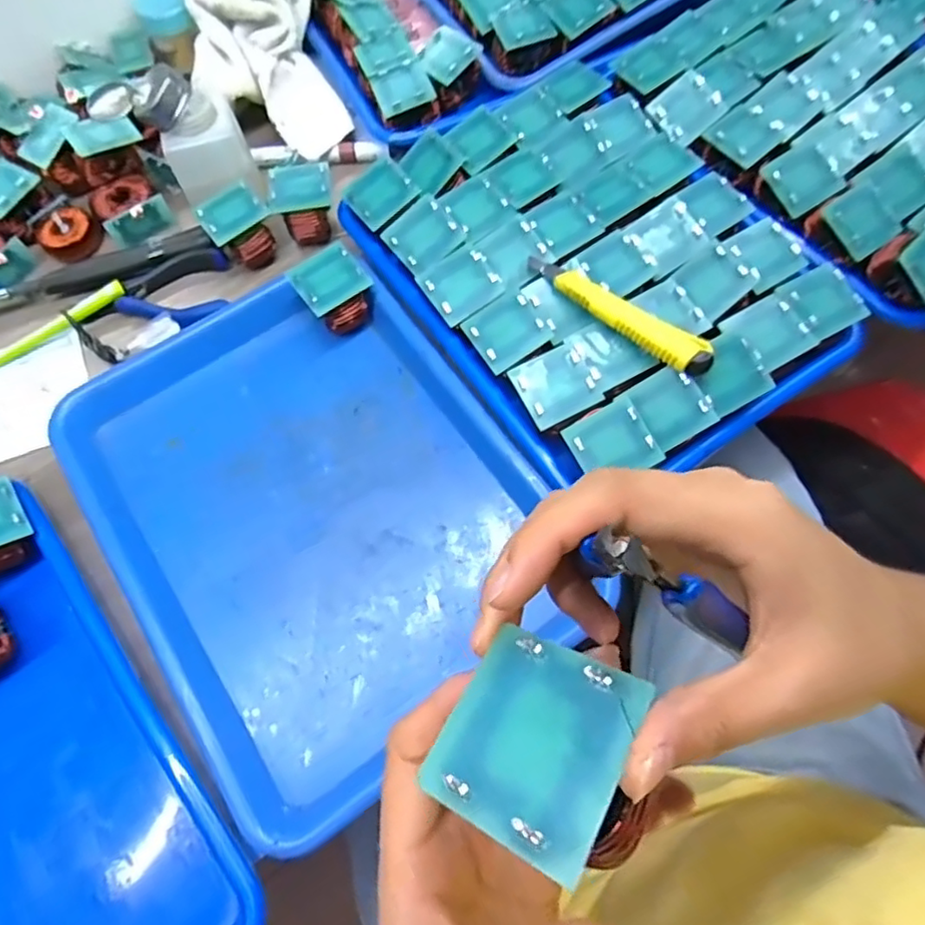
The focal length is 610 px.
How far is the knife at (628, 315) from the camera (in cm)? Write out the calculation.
Edges: (528, 266), (711, 365)
True span across the view: about 13.3 cm
Span in the image = sqrt((711 - 528)^2 + (365 - 266)^2) = 208 px
Distance = focal length * true span / span in the image = 610 * 13.3 / 208 = 39.0 cm
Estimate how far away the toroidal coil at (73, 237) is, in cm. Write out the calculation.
Edges: (48, 255), (92, 214)
True span across the view: about 4.9 cm
Span in the image = sqrt((92 - 48)^2 + (255 - 214)^2) = 60 px
Distance = focal length * true span / span in the image = 610 * 4.9 / 60 = 49.8 cm
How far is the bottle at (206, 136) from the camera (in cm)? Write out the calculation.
Edges: (154, 66), (227, 189)
True span across the view: about 10.7 cm
Span in the image = sqrt((227 - 154)^2 + (189 - 66)^2) = 143 px
Distance = focal length * true span / span in the image = 610 * 10.7 / 143 = 45.6 cm
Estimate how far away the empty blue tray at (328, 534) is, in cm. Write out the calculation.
Edges: (133, 357), (360, 815)
True span across the view: about 33.5 cm
Span in the image = sqrt((360 - 133)^2 + (815 - 357)^2) = 511 px
Distance = focal length * true span / span in the image = 610 * 33.5 / 511 = 40.0 cm
